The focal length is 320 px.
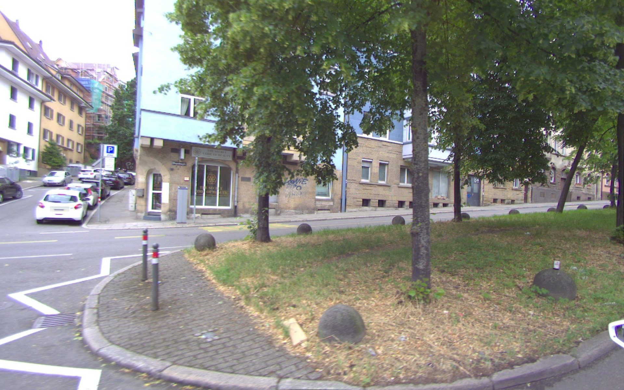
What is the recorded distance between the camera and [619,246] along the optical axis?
7306 millimetres

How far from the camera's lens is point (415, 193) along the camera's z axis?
3975 millimetres

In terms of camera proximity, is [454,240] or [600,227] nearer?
[454,240]

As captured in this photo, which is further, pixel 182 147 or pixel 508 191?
pixel 508 191

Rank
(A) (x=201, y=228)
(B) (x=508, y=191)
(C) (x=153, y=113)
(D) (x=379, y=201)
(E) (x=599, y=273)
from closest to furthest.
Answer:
(E) (x=599, y=273), (A) (x=201, y=228), (C) (x=153, y=113), (D) (x=379, y=201), (B) (x=508, y=191)

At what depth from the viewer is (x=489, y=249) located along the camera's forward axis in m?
6.73

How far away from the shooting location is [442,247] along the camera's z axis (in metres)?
6.79

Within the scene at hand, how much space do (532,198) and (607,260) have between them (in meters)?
34.2

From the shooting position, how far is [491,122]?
8.39 meters

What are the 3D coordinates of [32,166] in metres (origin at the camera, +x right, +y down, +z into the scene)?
(-36.77, -3.90, 41.73)

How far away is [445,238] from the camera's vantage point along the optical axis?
8.50 metres

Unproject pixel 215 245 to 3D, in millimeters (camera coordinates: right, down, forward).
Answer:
(-2664, 1249, 8634)

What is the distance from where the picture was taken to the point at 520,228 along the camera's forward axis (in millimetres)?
9456

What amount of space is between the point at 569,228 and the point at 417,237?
27.1 ft

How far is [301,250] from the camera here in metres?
6.87

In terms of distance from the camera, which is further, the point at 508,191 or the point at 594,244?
the point at 508,191

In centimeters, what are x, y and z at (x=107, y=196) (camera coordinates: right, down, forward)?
(-1688, -4, 2609)

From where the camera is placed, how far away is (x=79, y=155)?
5695cm

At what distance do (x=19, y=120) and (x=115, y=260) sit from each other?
44.9 meters

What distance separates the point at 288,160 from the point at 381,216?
6.51 metres

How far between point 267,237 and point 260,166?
378cm

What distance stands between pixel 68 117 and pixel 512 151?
64218 millimetres

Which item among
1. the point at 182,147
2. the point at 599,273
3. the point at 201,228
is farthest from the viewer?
the point at 182,147
